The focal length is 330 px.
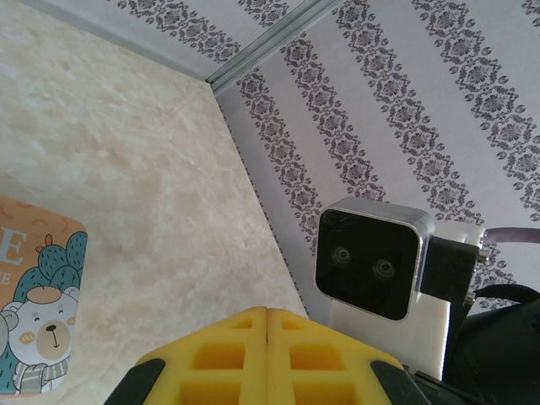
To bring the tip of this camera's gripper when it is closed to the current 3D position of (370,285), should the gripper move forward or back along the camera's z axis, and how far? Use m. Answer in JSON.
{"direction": "forward", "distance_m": 0.040}

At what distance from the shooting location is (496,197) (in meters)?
0.59

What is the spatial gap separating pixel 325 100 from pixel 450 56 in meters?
0.25

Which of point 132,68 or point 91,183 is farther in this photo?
point 132,68

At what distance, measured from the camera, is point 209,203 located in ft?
1.90

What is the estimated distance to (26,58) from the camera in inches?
15.42

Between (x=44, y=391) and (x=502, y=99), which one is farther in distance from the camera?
(x=502, y=99)

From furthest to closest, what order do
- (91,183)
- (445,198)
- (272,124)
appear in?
1. (272,124)
2. (445,198)
3. (91,183)

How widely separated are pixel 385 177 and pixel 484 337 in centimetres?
53.2

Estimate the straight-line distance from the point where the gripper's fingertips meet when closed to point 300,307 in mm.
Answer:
623

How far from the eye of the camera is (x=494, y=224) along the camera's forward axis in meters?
0.60

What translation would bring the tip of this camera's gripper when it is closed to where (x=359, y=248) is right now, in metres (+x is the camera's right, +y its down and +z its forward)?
(0.037, -0.017, 0.039)

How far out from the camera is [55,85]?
41.0 cm

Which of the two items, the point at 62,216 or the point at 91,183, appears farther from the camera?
the point at 91,183

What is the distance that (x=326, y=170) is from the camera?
73.3 centimetres

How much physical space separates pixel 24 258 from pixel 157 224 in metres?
0.22

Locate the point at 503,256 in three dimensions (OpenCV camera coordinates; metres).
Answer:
(0.408, 0.087, 0.561)

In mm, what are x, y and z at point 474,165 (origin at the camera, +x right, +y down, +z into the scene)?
(388, -73, 607)

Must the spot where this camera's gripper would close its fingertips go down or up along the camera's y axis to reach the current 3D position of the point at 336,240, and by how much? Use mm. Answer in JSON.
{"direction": "up", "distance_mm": 19}

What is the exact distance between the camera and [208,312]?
463mm

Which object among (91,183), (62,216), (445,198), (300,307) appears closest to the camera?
(62,216)

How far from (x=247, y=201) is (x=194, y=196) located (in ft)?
0.54

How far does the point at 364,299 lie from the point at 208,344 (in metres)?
0.09

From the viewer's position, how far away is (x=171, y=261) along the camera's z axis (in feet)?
1.47

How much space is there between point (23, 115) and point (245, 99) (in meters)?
0.53

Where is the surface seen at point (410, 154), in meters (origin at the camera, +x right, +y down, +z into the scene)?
(0.289, -0.100, 0.655)

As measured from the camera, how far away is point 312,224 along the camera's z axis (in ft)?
2.47
